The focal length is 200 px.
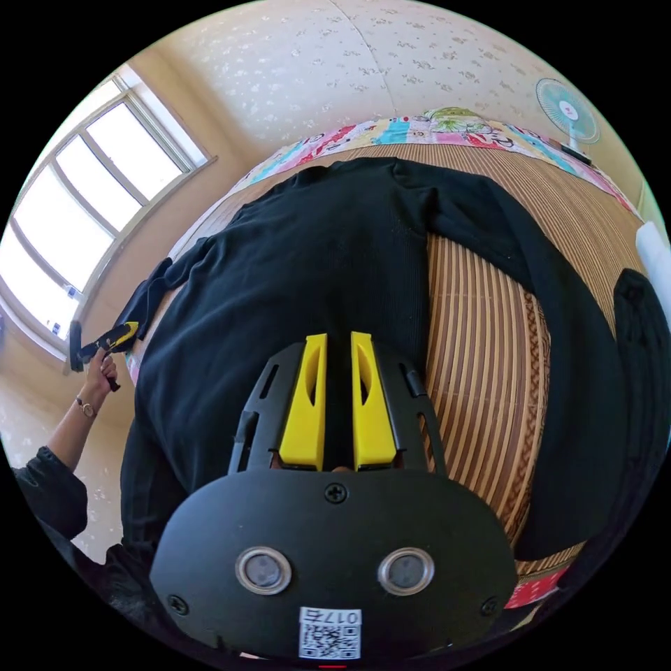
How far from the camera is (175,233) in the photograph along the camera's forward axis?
107.0 centimetres

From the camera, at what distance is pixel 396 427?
0.224 feet

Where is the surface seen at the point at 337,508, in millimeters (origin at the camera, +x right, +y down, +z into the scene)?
(0, 43, 40)

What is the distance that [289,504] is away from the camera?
4.0 cm

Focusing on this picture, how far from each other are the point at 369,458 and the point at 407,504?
0.070 feet

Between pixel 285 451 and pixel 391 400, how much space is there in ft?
0.153

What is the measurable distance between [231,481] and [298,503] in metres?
0.021

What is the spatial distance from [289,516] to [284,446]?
2.6 cm

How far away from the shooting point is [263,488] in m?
0.043

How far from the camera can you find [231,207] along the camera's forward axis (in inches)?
25.73

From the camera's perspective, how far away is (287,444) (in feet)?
0.205

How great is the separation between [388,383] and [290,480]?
58 millimetres

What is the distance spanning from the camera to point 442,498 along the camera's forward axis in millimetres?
40

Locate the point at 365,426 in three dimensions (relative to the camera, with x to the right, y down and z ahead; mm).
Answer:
(11, 31, 70)

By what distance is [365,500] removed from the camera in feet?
0.136

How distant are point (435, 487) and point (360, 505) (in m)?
0.022

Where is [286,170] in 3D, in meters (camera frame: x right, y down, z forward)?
(-0.218, -0.735, 0.633)

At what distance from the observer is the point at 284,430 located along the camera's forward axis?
2.65 inches
